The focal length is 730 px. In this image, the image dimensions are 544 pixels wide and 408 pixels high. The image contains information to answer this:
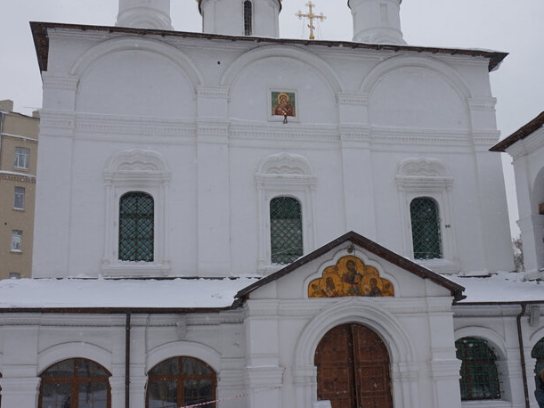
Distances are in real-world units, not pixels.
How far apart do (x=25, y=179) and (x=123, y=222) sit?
22300 mm

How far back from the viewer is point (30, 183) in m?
36.2

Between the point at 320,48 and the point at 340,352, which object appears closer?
the point at 340,352

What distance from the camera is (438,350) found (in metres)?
12.5

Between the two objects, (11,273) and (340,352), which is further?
(11,273)

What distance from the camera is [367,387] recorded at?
1240 cm

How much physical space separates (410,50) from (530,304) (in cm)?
699

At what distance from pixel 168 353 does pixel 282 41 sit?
7774 mm

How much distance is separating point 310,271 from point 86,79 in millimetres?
7284

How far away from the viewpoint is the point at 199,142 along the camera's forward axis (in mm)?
16236

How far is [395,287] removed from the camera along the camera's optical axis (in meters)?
12.7

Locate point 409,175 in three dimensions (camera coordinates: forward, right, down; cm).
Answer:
(1689, 320, -67)

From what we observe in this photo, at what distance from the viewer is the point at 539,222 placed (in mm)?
16489

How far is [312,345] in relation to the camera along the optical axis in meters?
12.2

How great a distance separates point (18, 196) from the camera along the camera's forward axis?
36129 mm

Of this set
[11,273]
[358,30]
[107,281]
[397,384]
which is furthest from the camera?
[11,273]

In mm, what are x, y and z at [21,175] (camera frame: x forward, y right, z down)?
(35965, -12171, -1367)

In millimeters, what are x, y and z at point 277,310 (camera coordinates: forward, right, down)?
(12292, 94, 1793)

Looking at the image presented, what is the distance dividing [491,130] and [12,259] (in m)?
25.3

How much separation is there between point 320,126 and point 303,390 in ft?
22.5

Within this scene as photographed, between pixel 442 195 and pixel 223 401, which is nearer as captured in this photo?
pixel 223 401

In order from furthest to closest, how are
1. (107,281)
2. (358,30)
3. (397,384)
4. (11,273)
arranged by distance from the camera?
(11,273) → (358,30) → (107,281) → (397,384)

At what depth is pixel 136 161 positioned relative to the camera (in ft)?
52.4
